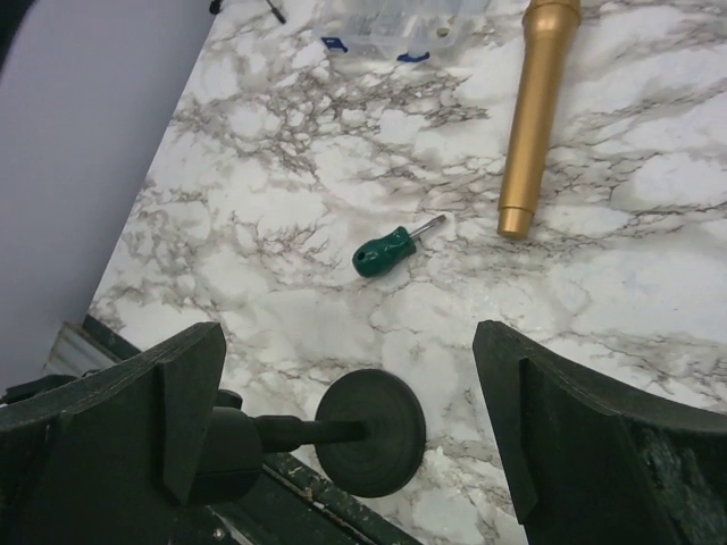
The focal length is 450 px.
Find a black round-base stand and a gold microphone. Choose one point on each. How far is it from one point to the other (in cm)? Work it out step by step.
Black round-base stand: at (375, 466), depth ≈ 37.8 cm
Gold microphone: at (551, 22), depth ≈ 37.8 cm
Gap across the image ≈ 40.9 cm
Depth gap = 37.8 - 37.8 = 0.0 cm
Straight-line distance = √(gap across the image² + depth gap²) = √(40.9² + 0.0²) = 40.9 cm
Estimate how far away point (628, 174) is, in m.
0.351
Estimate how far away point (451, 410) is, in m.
0.372
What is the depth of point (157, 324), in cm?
60.5
